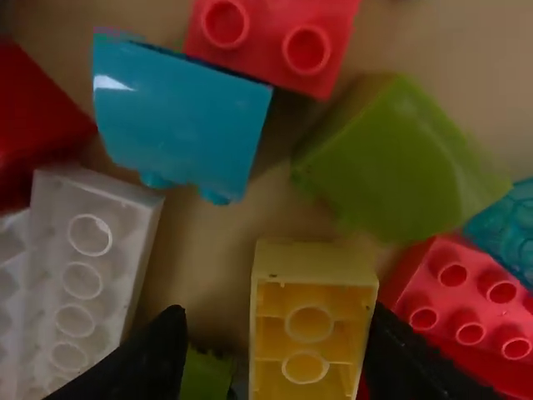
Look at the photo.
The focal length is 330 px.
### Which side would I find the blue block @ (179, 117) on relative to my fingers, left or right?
From what I can see, left.

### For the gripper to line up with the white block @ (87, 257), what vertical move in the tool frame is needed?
Jog 1.7 centimeters up.

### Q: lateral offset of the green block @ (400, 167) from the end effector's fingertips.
About 2.5 centimeters right, I think.

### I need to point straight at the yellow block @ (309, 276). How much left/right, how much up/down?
0.9 centimeters right and 2.0 centimeters up to line up with the yellow block @ (309, 276).

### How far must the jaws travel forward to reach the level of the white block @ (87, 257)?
Around 0.8 centimeters forward.

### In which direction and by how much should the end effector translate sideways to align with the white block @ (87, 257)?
5.5 centimeters left, more or less.

